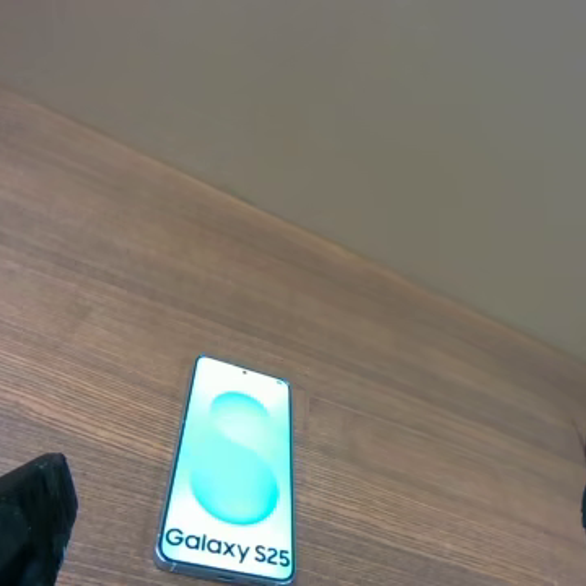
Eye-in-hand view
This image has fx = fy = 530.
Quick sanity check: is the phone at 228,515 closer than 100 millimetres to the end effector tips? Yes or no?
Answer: no
